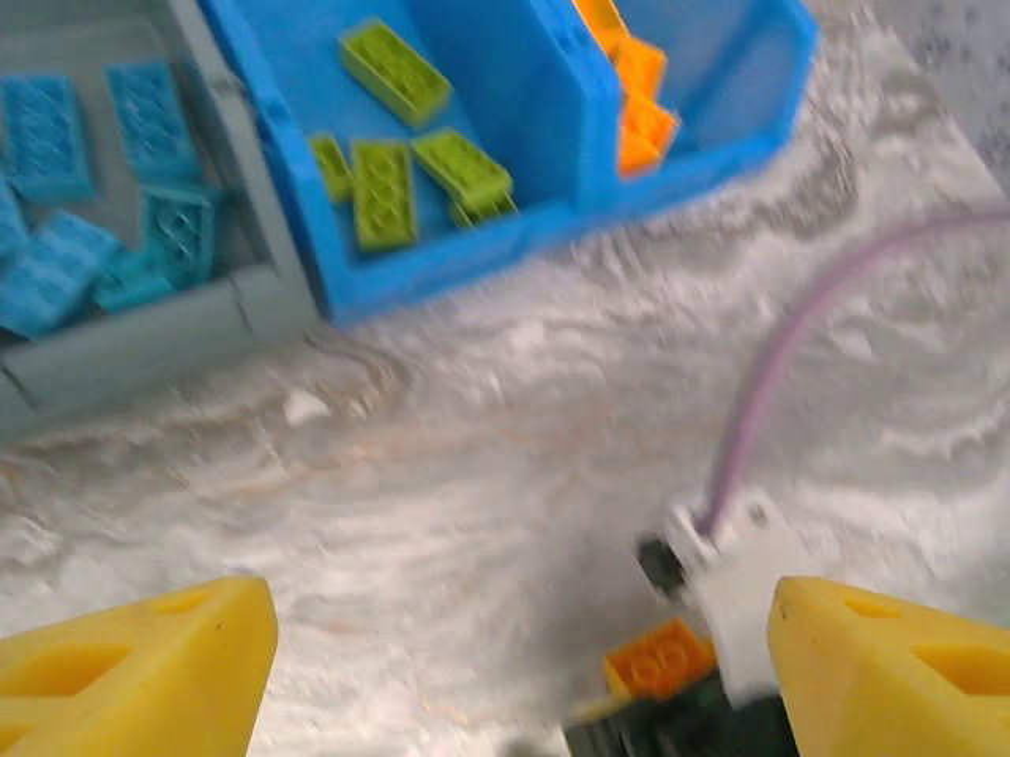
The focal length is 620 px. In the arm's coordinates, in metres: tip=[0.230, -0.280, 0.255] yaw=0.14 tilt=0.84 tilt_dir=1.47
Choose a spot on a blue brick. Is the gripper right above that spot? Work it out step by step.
Blue brick: at (48, 150)
Spot straight below the gripper: (400, 613)
Gap right in the picture ≈ -0.195 m
Gap up in the picture ≈ 0.222 m
Picture right, in the arm's axes = (cos(yaw), sin(yaw)) = (cos(0.14), sin(0.14)) = (0.990, 0.140)
Picture up, in the arm's axes = (-sin(yaw), cos(yaw)) = (-0.140, 0.990)
Move = gap right × picture right + gap up × picture up = -0.195 × (0.990, 0.140) + 0.222 × (-0.140, 0.990) = (-0.224, 0.192) m
Goal = tip + move = (0.230, -0.280) + (-0.224, 0.192) = (0.006, -0.088) m
Length of the move = √((-0.224)² + 0.192²) = 0.295 m
Lined up (within 0.02 m)? 0.295 ≥ 0.02, so no
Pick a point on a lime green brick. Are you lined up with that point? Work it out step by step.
Lime green brick: at (458, 164)
Spot straight below the gripper: (400, 613)
Gap right in the picture ≈ 0.017 m
Gap up in the picture ≈ 0.249 m
Picture right, in the arm's axes = (cos(yaw), sin(yaw)) = (cos(0.14), sin(0.14)) = (0.990, 0.140)
Picture up, in the arm's axes = (-sin(yaw), cos(yaw)) = (-0.140, 0.990)
Move = gap right × picture right + gap up × picture up = 0.017 × (0.990, 0.140) + 0.249 × (-0.140, 0.990) = (-0.018, 0.249) m
Goal = tip + move = (0.230, -0.280) + (-0.018, 0.249) = (0.212, -0.031) m
Length of the move = √((-0.018)² + 0.249²) = 0.250 m
Lined up (within 0.02 m)? 0.250 ≥ 0.02, so no
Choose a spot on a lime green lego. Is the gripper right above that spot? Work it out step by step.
Lime green lego: at (387, 67)
Spot straight below the gripper: (400, 613)
Gap right in the picture ≈ -0.030 m
Gap up in the picture ≈ 0.312 m
Picture right, in the arm's axes = (cos(yaw), sin(yaw)) = (cos(0.14), sin(0.14)) = (0.990, 0.140)
Picture up, in the arm's axes = (-sin(yaw), cos(yaw)) = (-0.140, 0.990)
Move = gap right × picture right + gap up × picture up = -0.030 × (0.990, 0.140) + 0.312 × (-0.140, 0.990) = (-0.073, 0.305) m
Goal = tip + move = (0.230, -0.280) + (-0.073, 0.305) = (0.157, 0.025) m
Length of the move = √((-0.073)² + 0.305²) = 0.314 m
Lined up (within 0.02 m)? 0.314 ≥ 0.02, so no
